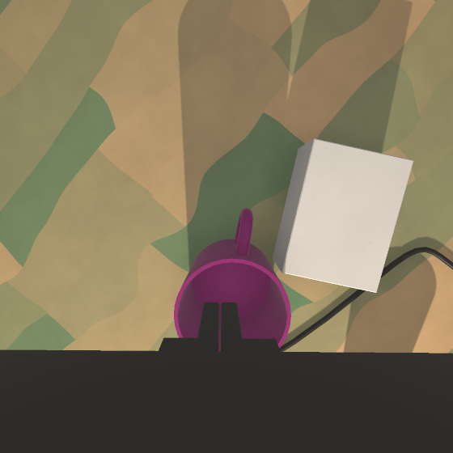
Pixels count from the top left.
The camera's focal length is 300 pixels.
How far away along the pointing direction is the mug from the gripper fingertips (cm)? Round it. -> 17 cm
How far away along the pointing direction is the box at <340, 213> from the gripper fingertips (cm)? Round it. -> 12 cm
How far away along the pointing direction is the point at <3, 343> from the gripper fingertips (cm)? Round it. -> 18 cm
How far away along the pointing direction is the point at <141, 7> from the gripper fingertips (cm)? Round it. -> 18 cm
How far away along the pointing direction is the point at <103, 230> from the gripper fingertips (cm)? Round it. -> 18 cm
Do we move right or left to line up with the mug? -> Right
Could you work out how far sideways the hand needs to shift to line up with the box (cm)? Round it. -> Right by 10 cm
